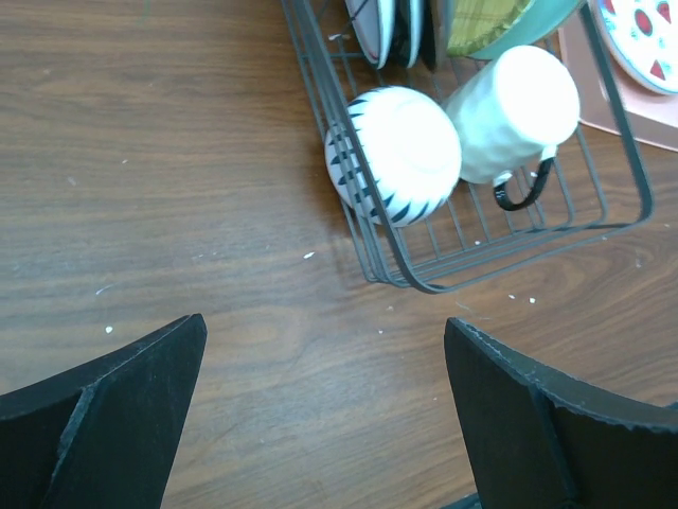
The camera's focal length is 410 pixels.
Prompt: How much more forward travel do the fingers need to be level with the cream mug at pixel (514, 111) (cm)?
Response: Close to 19.8 cm.

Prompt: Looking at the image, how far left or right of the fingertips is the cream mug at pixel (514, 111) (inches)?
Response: Probably 5.2 in to the right.

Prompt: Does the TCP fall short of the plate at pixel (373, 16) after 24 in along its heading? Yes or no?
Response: no

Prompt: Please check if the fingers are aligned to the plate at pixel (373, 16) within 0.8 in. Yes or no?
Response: no

